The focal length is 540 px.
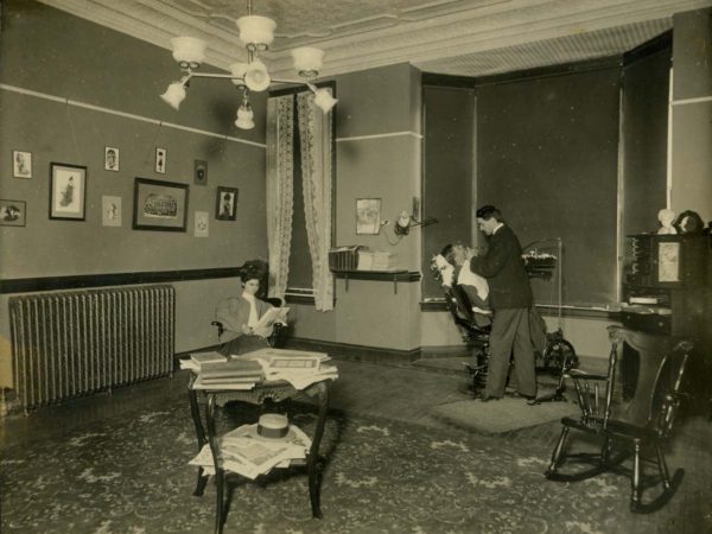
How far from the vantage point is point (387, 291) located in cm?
689

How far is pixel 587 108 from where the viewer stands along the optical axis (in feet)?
22.0

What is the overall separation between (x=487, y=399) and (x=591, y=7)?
164 inches

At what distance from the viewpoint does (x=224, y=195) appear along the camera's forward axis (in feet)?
23.1

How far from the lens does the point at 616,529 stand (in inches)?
114

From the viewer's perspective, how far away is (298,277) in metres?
7.68

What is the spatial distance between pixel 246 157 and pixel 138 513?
5.23 meters

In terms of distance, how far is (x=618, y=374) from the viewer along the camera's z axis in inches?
234

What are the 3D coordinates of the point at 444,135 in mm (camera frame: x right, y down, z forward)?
(1180, -1750, 7234)

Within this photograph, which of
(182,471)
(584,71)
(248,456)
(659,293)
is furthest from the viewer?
(584,71)

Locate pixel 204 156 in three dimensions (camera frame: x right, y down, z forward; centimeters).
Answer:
(-188, -138, 673)

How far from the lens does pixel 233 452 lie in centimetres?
292

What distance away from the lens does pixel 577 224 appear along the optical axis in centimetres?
681

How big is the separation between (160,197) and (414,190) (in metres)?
3.05

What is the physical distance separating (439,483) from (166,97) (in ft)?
10.6

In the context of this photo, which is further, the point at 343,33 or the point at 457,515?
the point at 343,33

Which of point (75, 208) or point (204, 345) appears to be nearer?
point (75, 208)

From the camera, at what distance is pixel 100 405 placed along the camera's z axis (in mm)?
4984

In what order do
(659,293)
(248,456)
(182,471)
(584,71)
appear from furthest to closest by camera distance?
(584,71)
(659,293)
(182,471)
(248,456)

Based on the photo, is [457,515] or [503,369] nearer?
[457,515]

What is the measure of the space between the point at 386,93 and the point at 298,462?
514 centimetres

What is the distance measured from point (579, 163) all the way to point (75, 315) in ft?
19.5

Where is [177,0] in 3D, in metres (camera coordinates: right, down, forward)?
(-1.91, -2.85, 5.81)
